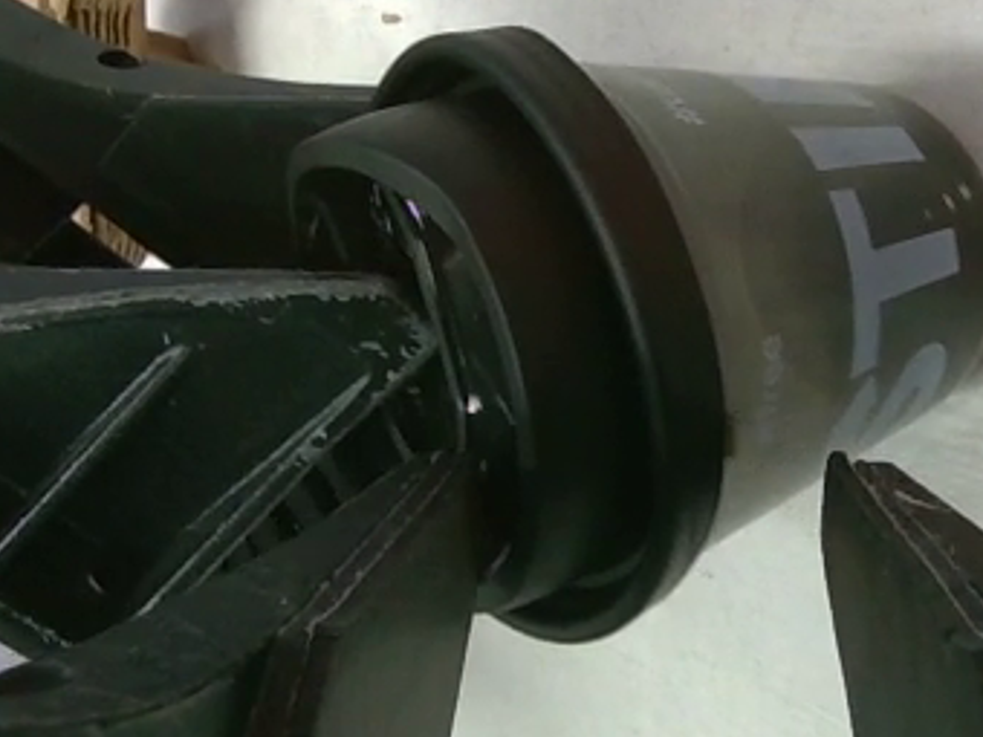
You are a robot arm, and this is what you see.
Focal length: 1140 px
[INFO] sideways move to the cup at 808,290: Right 2.4 centimetres.
[INFO] remaining stroke from fingertips to the cup at 808,290: 1.9 centimetres.
